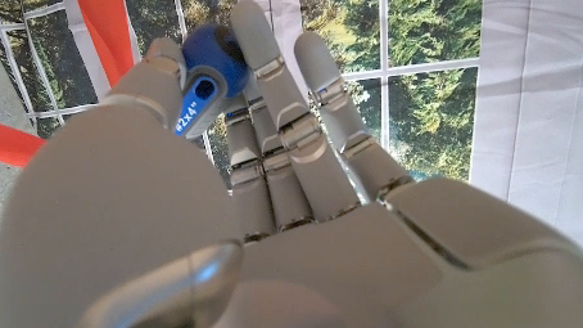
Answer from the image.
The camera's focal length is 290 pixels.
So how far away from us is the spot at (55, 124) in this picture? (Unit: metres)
The estimated depth of the spot at (55, 124) from the camera is 0.644 m.
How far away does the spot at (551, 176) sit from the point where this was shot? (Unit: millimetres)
The z-distance from the camera to the spot at (551, 176) is 447 mm.
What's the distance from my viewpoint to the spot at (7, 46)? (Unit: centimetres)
In camera coordinates, the spot at (7, 46) has a depth of 60.6 cm.
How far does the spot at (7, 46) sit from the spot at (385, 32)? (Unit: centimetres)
The 3D distance between the spot at (385, 32) and the spot at (7, 46) comes to 85.1 cm.
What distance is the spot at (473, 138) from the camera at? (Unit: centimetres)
Along the camera's viewing axis, the spot at (473, 138) is 45.3 cm out.
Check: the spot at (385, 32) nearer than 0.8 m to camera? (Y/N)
Y
